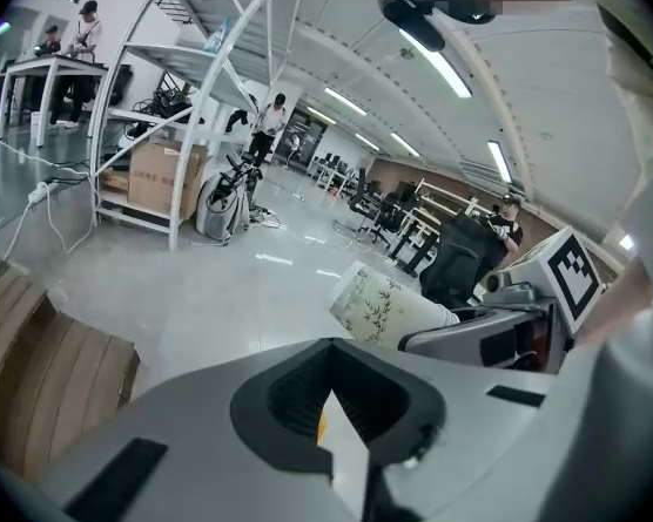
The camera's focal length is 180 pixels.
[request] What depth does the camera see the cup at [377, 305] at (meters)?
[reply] Somewhere near 0.13 metres.
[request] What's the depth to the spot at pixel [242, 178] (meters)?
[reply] It's roughly 1.32 metres from the lens.
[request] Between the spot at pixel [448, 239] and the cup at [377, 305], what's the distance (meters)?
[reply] I get 1.50 metres.
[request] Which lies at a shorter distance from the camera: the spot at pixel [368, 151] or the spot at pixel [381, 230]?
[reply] The nearer one is the spot at pixel [381, 230].
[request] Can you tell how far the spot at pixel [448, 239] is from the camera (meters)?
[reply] Roughly 1.27 metres from the viewpoint.
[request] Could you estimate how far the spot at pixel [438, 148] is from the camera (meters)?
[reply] 3.95 metres from the camera.
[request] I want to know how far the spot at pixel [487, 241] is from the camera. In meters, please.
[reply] Approximately 1.24 metres.
